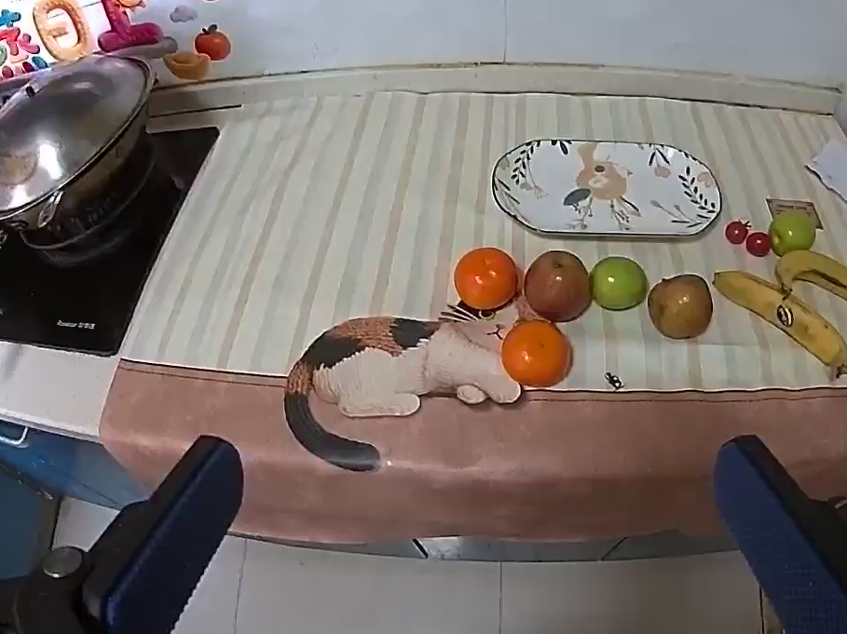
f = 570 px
> Quick check: width of the orange fruit seen at x=537, y=352?
Something like 2.6 inches.
> Guess how far the large yellow banana seen at x=744, y=289 is from the lens.
Estimated at 22.6 inches.
> Say the depth of the floral plate.
Depth: 27.1 inches.
> depth of the orange fruit seen at x=537, y=352
Somewhere near 20.3 inches.
